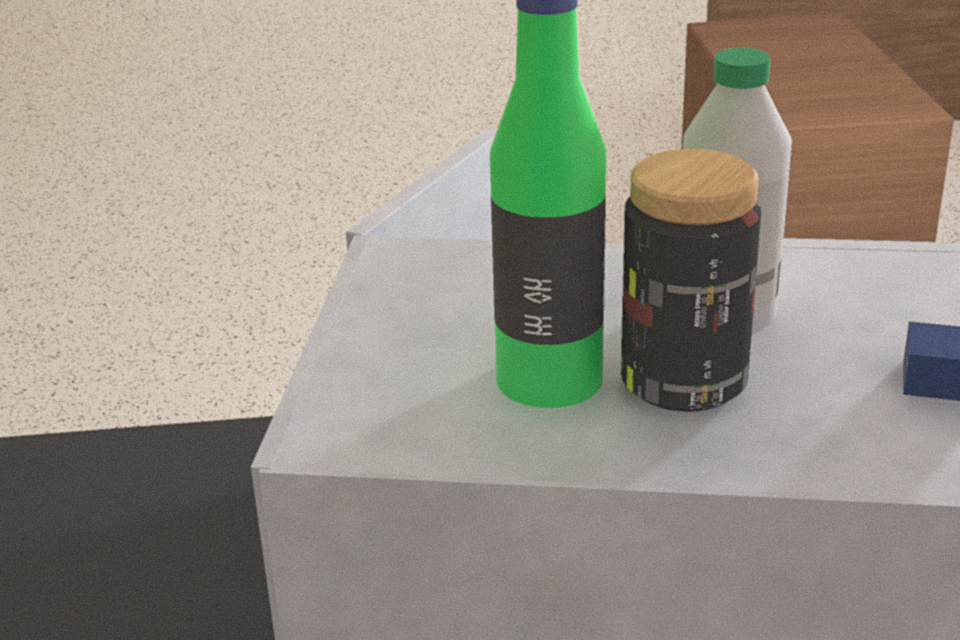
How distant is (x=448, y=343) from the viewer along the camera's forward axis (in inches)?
31.94

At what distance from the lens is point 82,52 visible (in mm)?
4640

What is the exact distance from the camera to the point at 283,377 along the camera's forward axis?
9.253ft

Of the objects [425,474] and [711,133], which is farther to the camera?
[711,133]

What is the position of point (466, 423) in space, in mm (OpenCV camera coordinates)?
(-7, 55, 739)

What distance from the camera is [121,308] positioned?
309.4cm

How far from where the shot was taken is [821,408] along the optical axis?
0.740 m

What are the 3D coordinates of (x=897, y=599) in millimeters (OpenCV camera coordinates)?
(211, 141, 697)

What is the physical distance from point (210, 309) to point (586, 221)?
246.6cm

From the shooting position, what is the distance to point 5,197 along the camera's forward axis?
363.6 cm

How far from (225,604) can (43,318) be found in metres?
2.190

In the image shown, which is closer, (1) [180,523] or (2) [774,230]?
(2) [774,230]

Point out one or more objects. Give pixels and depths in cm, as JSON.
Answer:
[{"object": "jar", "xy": [689, 278], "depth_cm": 69.4}]

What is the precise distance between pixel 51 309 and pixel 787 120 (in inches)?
66.58

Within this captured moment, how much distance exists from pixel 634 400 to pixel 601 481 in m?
0.076

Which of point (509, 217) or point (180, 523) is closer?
point (509, 217)

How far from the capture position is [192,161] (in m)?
3.805

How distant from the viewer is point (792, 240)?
0.912 meters
